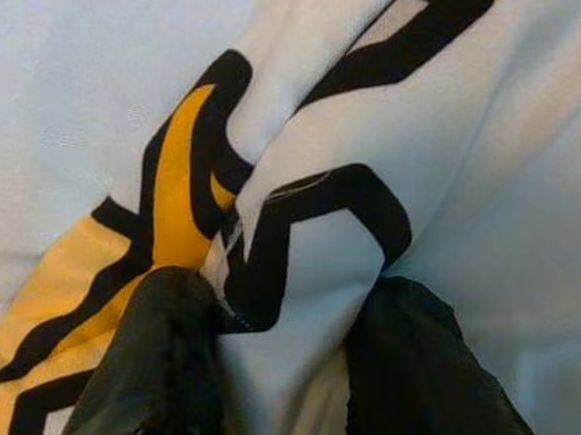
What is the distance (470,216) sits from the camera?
3.57 inches

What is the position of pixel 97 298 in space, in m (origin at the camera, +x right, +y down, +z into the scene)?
(-0.037, 0.015, 0.100)

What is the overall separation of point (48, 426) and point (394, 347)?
6.2 centimetres

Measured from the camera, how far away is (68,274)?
0.100 metres

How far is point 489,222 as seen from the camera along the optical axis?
0.092m

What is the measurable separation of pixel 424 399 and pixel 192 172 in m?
0.051

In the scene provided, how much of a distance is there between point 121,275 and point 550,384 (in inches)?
3.06

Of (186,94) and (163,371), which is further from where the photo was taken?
(186,94)

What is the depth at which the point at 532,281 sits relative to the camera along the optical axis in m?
0.094

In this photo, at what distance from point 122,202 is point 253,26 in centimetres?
3.8

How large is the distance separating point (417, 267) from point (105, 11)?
0.067 meters

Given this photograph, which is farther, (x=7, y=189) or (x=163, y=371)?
(x=7, y=189)

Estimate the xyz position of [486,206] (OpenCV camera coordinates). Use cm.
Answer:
(3.1, -0.2, 9.0)

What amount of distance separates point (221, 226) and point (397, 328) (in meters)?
0.034

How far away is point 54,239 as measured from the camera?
97 millimetres

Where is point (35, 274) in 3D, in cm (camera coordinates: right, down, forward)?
(-4.9, 1.1, 10.0)

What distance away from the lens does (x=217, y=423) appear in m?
0.067

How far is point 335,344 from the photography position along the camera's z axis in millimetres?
81

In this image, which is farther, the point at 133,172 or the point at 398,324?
the point at 133,172

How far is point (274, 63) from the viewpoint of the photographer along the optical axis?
3.39 inches

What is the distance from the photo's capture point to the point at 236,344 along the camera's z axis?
81 mm
